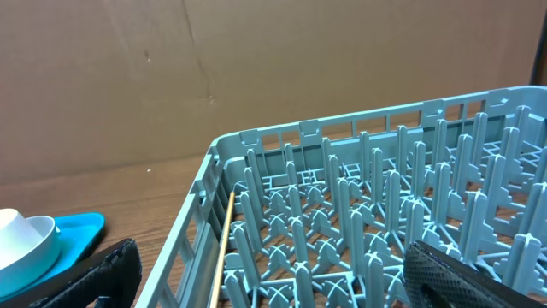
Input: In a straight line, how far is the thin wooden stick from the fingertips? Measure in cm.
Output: 22.7 cm.
